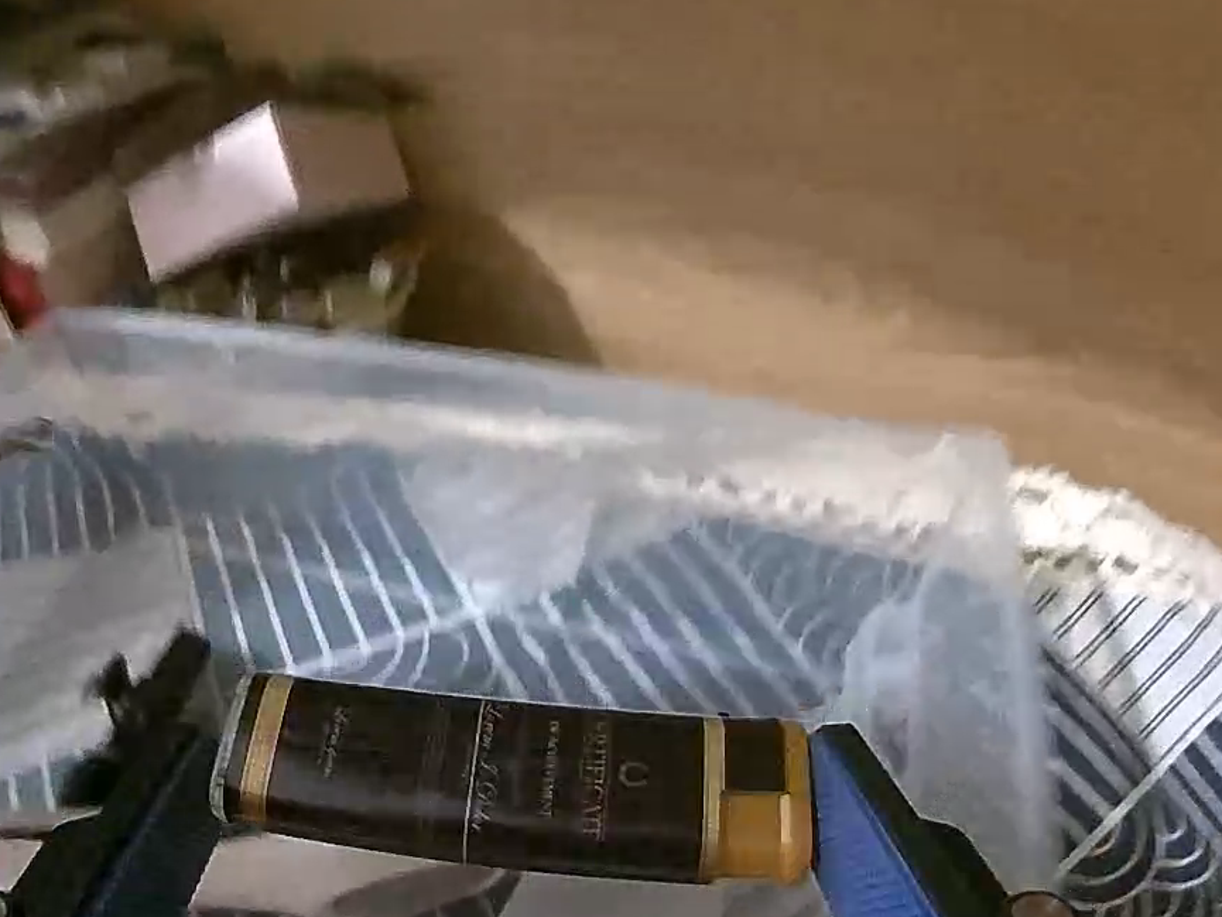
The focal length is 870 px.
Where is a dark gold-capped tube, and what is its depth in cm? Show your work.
Pixel: (514, 776)
Edge pixels: (508, 871), (523, 703)
Size in the image = √((523 - 508)² + (871 - 703)²) = 169 px
Real size ≈ 2.2 cm
Distance = focal length · real size / size in the image = 870 · 2.2 / 169 = 11.3 cm
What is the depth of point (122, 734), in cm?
19.5
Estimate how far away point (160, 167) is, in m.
0.257
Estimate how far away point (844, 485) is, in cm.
18.9
